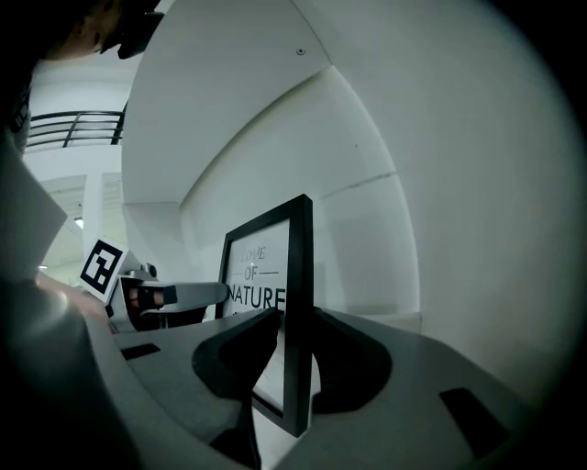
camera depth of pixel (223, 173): 14.0 in
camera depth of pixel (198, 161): 12.8 in
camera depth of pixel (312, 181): 8.8 in
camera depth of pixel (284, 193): 10.1 in
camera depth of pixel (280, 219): 4.7 in
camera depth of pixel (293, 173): 9.4 in
